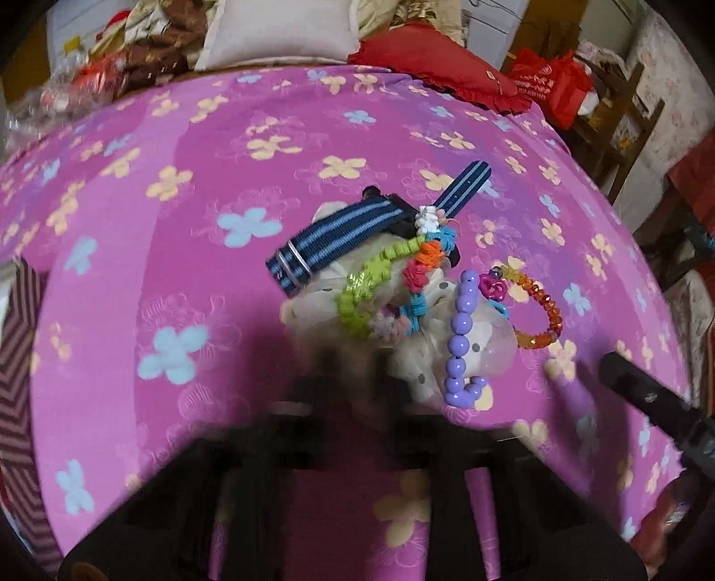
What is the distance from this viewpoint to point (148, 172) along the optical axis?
0.178m

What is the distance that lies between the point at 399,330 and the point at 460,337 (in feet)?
0.086

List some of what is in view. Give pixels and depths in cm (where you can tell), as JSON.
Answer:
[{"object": "blue striped watch", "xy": [331, 243], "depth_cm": 12.5}, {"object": "pink flowered bedspread", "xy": [178, 223], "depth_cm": 16.2}, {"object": "cream scrunchie", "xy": [419, 354], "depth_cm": 11.6}, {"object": "colourful woven band", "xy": [383, 277]}, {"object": "orange bead bracelet", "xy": [536, 307]}, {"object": "purple bead bracelet", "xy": [460, 339]}]

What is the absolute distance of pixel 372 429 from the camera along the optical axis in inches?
4.83

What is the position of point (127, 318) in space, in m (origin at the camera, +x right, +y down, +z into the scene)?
(-0.136, 0.016, 0.123)

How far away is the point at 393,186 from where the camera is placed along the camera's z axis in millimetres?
214

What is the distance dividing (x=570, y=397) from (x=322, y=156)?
0.928 ft

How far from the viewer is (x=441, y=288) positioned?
0.395ft

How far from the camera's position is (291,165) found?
20.8 centimetres

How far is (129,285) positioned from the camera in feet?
0.437

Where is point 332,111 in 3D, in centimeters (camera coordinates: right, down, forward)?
(-2.5, -21.1, 27.2)

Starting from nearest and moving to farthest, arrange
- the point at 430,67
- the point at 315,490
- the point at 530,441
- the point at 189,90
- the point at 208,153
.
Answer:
the point at 315,490, the point at 530,441, the point at 208,153, the point at 189,90, the point at 430,67

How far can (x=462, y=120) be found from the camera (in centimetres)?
33.9

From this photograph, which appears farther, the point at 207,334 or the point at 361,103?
the point at 361,103

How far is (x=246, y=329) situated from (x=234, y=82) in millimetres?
393

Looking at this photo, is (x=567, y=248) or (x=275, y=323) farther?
(x=567, y=248)

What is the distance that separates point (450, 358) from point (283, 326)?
8.5cm

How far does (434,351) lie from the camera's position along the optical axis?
0.115 m
